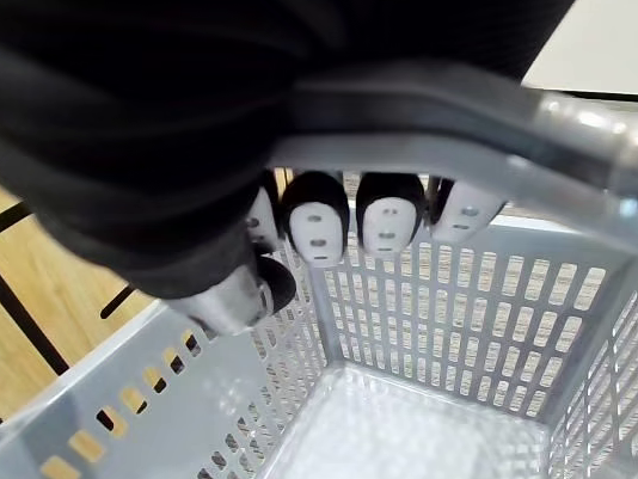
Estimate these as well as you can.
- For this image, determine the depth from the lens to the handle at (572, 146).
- 5.4 cm
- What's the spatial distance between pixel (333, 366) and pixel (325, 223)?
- 31.9 cm
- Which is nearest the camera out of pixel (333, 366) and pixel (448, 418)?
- Pixel (448, 418)
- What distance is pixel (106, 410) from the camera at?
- 17.4 cm
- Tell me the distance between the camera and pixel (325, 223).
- 9.3 cm
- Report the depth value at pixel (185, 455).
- 22.2 cm
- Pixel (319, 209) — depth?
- 9.0 cm
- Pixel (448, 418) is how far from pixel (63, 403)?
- 29.6 cm
